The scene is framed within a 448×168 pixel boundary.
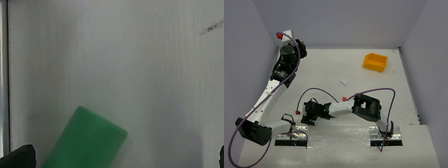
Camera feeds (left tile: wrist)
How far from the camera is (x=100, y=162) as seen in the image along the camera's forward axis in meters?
0.15

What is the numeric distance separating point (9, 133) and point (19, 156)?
49 millimetres

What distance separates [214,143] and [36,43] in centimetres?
11.7

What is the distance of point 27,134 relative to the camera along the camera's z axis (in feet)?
0.57

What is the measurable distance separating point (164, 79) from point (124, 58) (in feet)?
0.08

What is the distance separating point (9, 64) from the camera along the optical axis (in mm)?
178

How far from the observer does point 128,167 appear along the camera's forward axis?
172mm

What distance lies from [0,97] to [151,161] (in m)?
0.09

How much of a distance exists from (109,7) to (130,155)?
0.09m

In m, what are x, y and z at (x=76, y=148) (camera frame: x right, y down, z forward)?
(-0.017, 0.030, 0.146)

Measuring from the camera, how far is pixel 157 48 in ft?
0.59

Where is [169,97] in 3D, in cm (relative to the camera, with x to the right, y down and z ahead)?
(3.3, 0.8, 17.6)

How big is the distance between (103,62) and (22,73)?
0.05 m

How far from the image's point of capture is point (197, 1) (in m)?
0.18

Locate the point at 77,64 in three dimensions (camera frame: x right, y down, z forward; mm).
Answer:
(-19, -11, 178)

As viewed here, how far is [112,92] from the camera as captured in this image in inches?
6.94

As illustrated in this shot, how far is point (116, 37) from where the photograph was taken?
18.0 centimetres

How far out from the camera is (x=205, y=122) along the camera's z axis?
6.90 inches
